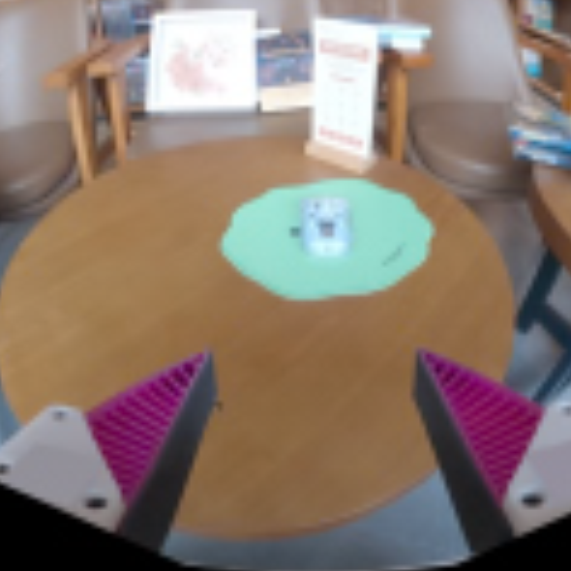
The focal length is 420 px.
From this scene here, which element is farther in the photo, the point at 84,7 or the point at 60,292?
the point at 84,7

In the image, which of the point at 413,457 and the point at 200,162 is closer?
the point at 413,457

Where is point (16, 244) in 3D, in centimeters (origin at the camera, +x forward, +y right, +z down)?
(132.0, -98.6, -9.5)

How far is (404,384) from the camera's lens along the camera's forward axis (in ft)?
1.162

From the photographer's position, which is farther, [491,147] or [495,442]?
[491,147]

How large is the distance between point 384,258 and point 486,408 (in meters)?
0.368

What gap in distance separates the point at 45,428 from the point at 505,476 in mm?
116

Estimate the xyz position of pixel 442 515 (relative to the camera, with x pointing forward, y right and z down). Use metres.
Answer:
(0.676, 0.278, 0.456)

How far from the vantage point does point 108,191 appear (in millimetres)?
588

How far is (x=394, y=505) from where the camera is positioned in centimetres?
70.3

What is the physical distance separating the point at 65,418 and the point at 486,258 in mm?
470

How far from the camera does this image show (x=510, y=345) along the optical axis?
371 mm

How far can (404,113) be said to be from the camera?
35.32 inches

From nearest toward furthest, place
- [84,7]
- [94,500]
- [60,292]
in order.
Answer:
[94,500], [60,292], [84,7]

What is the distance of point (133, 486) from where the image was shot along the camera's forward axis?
0.085 m

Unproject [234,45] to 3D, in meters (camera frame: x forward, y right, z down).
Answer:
(1.004, -0.149, -0.633)

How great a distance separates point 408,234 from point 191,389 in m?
0.415

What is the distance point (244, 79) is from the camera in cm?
103.0

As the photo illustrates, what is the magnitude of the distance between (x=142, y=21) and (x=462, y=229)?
193.2cm

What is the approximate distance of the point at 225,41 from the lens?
997 mm

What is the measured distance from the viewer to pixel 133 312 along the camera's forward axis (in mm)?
421

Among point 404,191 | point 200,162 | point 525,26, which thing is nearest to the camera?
point 404,191

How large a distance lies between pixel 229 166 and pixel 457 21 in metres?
0.949
